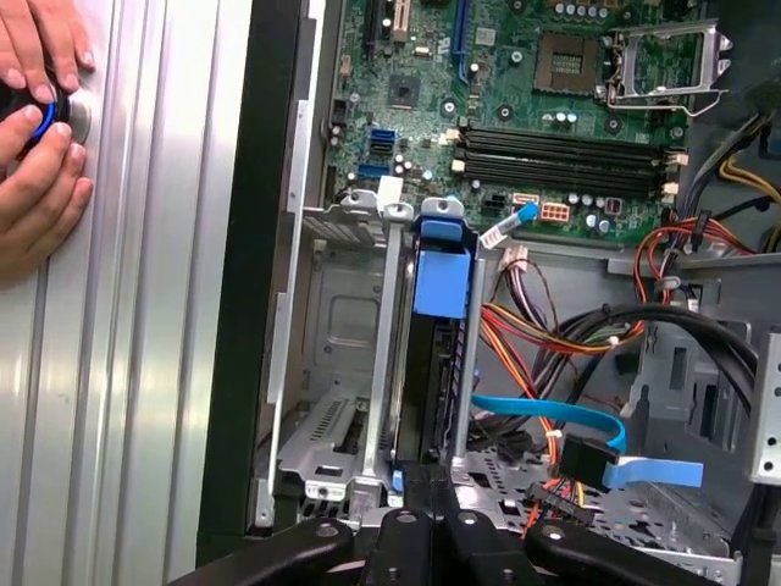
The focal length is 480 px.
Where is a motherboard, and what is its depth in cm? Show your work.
Location: (476, 100)
Edge pixels: (334, 95), (686, 126)
Apparent size = sqrt((686 - 334)**2 + (126 - 95)**2) = 353 px
Real size ~ 24.3 cm
Depth = focal length * real size / apparent size = 480 * 24.3 / 353 = 33.0 cm
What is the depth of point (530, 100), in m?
0.332
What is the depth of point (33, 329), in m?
0.368
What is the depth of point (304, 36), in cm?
18.6
